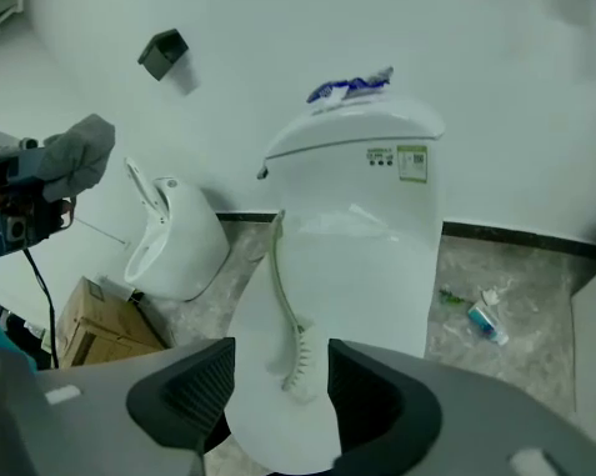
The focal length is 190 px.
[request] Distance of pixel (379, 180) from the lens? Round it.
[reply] ~36 centimeters.
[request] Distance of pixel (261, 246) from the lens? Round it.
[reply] ~115 centimeters.
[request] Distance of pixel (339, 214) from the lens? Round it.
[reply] ~45 centimeters.
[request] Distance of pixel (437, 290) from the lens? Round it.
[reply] ~63 centimeters.
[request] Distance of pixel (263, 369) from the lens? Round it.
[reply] ~28 centimeters.
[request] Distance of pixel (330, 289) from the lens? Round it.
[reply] ~36 centimeters.
